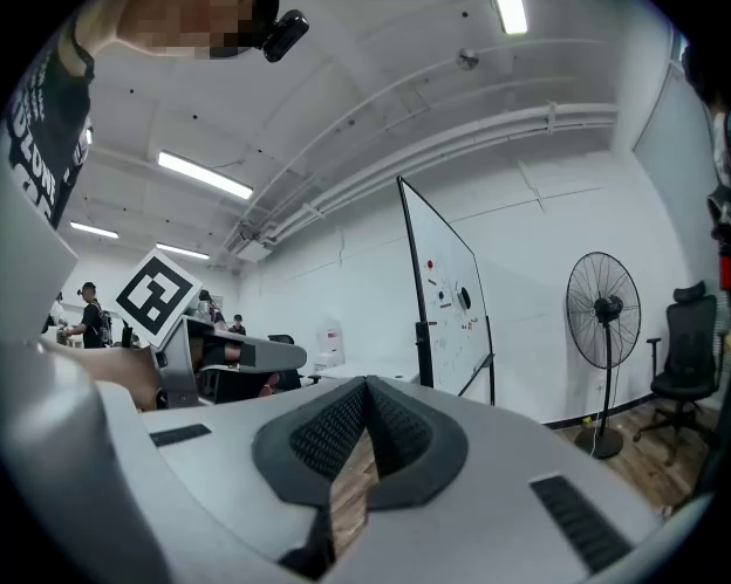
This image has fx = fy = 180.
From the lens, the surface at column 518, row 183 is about 53.3 inches away.
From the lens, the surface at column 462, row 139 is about 51.8 inches away.
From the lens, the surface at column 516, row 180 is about 53.9 inches away.
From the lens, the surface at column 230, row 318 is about 174.8 inches away.
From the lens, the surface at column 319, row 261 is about 112.8 inches away.
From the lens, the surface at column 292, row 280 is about 127.8 inches away.
